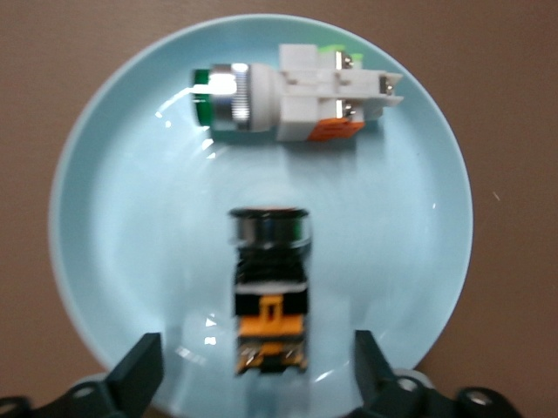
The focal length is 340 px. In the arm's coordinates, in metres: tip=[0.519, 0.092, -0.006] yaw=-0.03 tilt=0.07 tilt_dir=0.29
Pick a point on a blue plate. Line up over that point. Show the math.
Blue plate: at (146, 189)
Spot straight below the gripper: (260, 340)
Gap right in the image ≈ -0.052 m
Gap up in the image ≈ 0.074 m
Image right, in the arm's axes = (cos(yaw), sin(yaw)) = (cos(-0.03), sin(-0.03)) = (1.000, -0.030)
Image up, in the arm's axes = (-sin(yaw), cos(yaw)) = (0.030, 1.000)
Move = gap right × image right + gap up × image up = -0.052 × (1.000, -0.030) + 0.074 × (0.030, 1.000) = (-0.050, 0.076) m
New position = tip + move = (0.519, 0.092) + (-0.050, 0.076) = (0.469, 0.168) m
Distance to move = √((-0.050)² + 0.076²) = 0.091 m
Lined up before moving (within 0.02 m)? 0.091 ≥ 0.02, so no
